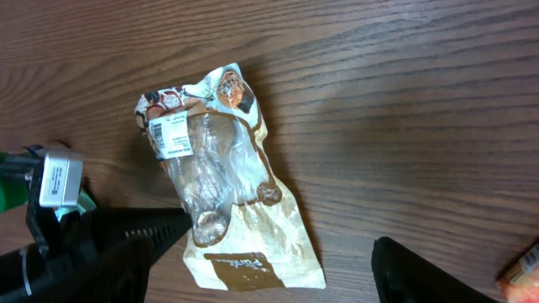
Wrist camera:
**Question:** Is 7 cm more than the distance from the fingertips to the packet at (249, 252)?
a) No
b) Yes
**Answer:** a)

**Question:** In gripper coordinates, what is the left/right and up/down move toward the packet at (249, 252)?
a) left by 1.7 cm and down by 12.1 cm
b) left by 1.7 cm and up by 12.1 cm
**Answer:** a)

